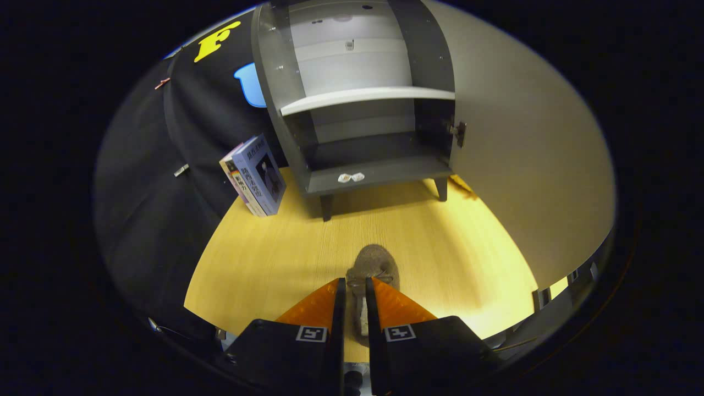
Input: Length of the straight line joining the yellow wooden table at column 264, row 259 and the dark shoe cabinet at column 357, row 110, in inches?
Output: 22.3 inches
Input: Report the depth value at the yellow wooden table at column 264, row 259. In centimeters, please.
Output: 37.6 centimeters
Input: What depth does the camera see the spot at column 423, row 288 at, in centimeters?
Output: 28.8 centimeters
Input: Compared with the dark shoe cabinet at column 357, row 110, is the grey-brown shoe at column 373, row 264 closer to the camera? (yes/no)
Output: yes
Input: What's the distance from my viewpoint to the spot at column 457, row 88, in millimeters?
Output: 221 millimeters
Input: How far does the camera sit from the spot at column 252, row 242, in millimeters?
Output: 421 millimeters
